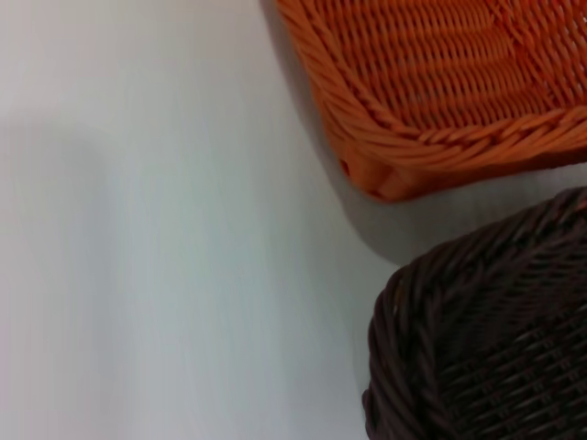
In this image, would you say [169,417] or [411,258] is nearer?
[169,417]

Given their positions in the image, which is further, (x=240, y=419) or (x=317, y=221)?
(x=317, y=221)

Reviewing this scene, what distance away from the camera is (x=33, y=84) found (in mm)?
272

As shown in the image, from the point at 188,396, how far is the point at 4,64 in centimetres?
18.4

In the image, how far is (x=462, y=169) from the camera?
0.625 ft

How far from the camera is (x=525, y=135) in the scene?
19.8 centimetres

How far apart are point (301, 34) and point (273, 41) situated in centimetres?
10.8

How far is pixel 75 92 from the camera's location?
0.904ft

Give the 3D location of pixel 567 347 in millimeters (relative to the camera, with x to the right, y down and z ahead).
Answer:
(118, 56, 248)

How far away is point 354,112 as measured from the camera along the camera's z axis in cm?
19.0

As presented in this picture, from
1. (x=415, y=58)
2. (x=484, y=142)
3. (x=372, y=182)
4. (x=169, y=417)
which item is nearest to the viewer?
(x=484, y=142)

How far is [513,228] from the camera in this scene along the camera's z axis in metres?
0.177

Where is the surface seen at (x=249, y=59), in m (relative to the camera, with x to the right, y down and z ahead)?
(-0.027, -0.088, 0.304)

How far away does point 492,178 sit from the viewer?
0.946ft

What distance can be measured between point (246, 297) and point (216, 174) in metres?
0.063

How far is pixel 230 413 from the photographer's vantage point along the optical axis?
23.1 cm

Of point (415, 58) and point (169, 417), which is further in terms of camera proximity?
point (415, 58)

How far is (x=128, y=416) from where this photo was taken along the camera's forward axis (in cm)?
22.3

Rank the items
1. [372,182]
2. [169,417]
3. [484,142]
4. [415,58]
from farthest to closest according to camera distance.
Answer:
[415,58], [372,182], [169,417], [484,142]

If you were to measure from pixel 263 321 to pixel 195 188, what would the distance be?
0.072m

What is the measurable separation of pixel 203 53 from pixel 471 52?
15.3cm

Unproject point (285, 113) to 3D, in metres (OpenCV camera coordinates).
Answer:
(-0.007, -0.057, 0.294)

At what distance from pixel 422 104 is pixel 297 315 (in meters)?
0.135
